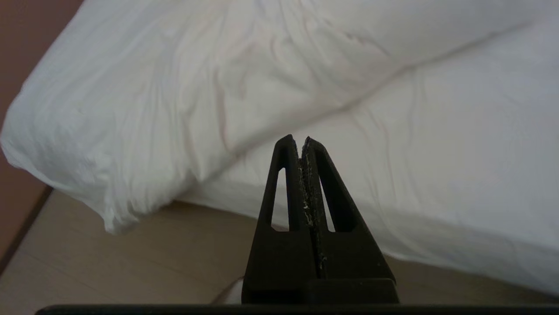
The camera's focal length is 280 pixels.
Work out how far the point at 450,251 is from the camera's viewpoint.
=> 44.1 centimeters
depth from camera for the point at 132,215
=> 69.9 centimeters
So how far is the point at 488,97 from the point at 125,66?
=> 86.9 centimeters
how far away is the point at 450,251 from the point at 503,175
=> 14.4 centimeters
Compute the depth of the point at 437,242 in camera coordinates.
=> 43.3 centimeters
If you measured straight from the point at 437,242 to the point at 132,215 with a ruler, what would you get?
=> 66.9 centimeters
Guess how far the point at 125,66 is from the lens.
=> 80.4 centimeters
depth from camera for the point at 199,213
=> 131.3 centimeters
